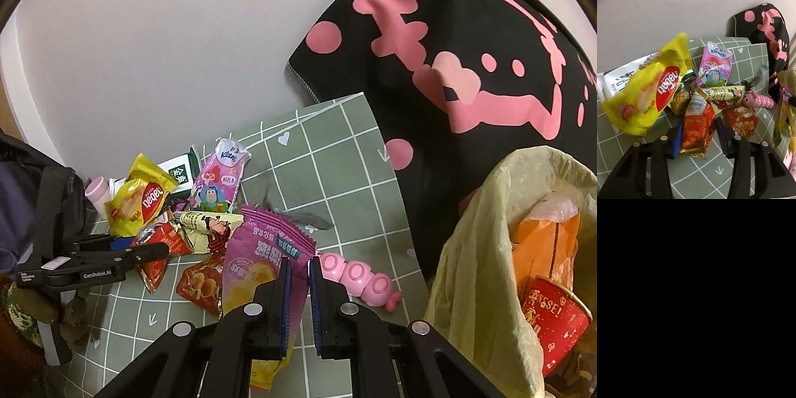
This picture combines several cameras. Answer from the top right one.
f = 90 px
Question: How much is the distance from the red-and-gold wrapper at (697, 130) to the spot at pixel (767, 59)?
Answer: About 27.9 centimetres

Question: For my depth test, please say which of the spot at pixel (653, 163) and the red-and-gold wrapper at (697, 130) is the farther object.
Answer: The red-and-gold wrapper at (697, 130)

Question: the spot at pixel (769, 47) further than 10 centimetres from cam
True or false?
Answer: True

